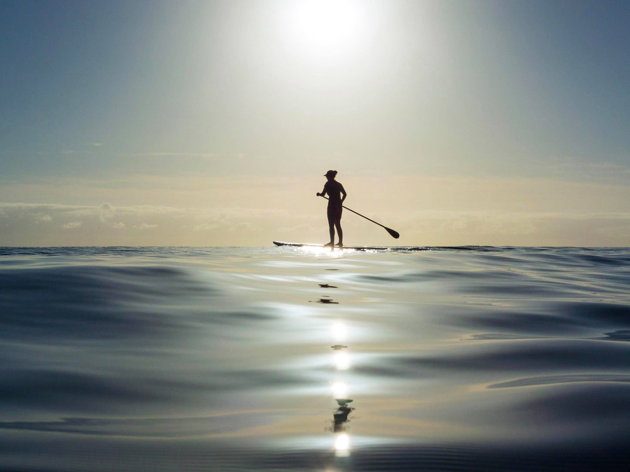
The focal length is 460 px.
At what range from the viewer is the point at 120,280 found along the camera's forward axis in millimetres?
4864

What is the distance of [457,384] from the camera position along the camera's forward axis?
7.83ft

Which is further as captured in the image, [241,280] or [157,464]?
[241,280]

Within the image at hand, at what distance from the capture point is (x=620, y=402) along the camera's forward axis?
1.94m

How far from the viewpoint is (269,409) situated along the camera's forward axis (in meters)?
2.01

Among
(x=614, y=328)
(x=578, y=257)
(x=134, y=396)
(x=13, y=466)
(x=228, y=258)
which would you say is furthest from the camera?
(x=578, y=257)

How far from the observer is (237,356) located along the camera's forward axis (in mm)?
2856

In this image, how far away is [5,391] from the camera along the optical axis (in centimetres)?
209

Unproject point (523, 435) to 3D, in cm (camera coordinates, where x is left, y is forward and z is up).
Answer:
(-76, 166, -73)

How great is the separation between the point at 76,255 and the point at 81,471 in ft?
30.5

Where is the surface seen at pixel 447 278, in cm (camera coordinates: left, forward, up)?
(-209, 724, -68)

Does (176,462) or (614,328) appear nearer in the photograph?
(176,462)

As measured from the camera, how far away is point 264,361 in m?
2.77

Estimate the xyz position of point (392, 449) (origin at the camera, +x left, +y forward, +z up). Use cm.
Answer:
(-26, 156, -72)

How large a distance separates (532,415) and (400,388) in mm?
650

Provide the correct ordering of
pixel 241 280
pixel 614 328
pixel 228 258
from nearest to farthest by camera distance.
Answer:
pixel 614 328 → pixel 241 280 → pixel 228 258

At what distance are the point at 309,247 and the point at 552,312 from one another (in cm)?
1335

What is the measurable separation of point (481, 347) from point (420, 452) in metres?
1.83

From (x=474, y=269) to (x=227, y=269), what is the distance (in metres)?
4.65

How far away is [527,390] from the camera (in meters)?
2.18

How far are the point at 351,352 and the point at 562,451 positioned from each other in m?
1.58

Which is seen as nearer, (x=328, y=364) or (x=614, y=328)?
(x=328, y=364)

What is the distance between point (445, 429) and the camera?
174cm
